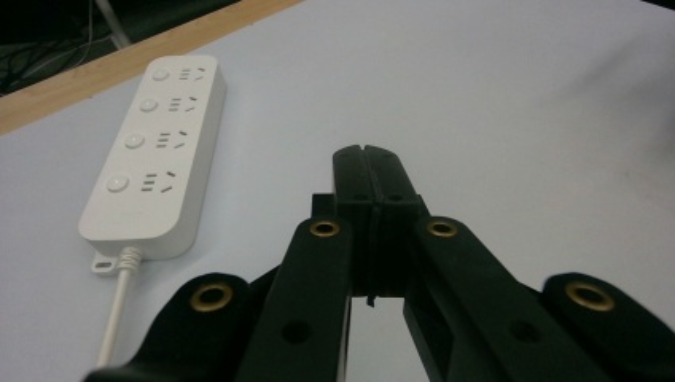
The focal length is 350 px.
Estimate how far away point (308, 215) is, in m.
0.268
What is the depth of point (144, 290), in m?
0.235
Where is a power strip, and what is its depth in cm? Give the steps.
Position in the image: (153, 155)
Endpoints: (116, 138), (205, 176)
Size in the image = √((205 − 116)² + (176 − 138)²) = 97 px
Physical size ≈ 7.8 cm
Distance from the camera = focal length × physical size / size in the image = 350 × 7.8 / 97 = 28.1 cm
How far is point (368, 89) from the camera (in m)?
0.354
